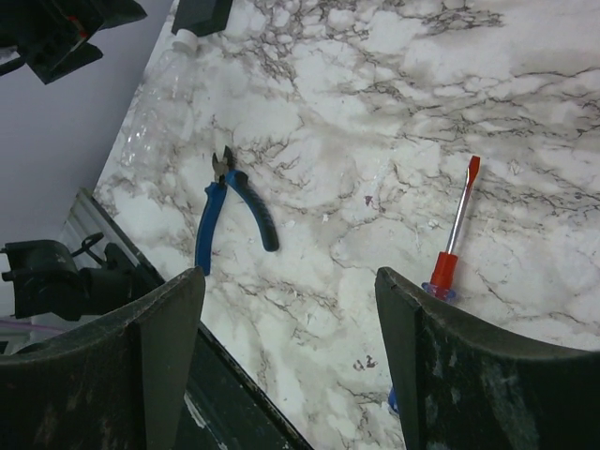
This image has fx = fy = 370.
How far back from the lens is the spot at (342, 137) (millimetres)? Tell me briefly.

It's 354 mm away.

How far back from the lens is the spot at (109, 327) (millimetres)? Tell me briefly.

It's 87 mm away.

How far back from the lens is the spot at (472, 388) (millimetres)? Tell me briefly.

It's 64 mm away.

How far back from the lens is the spot at (17, 33) (millimetres)? Tell me briefly.

It's 323 mm away.

How far back from the lens is the spot at (439, 296) (millimetres)? Tell me briefly.

It's 257 mm away.

How far back from the lens is the spot at (160, 337) (millimetres)? Tell me briefly.

It's 104 mm away.

If I'm looking through this camera, how far away is the spot at (192, 332) (millimetres)? Tell me briefly.

It's 133 mm away.

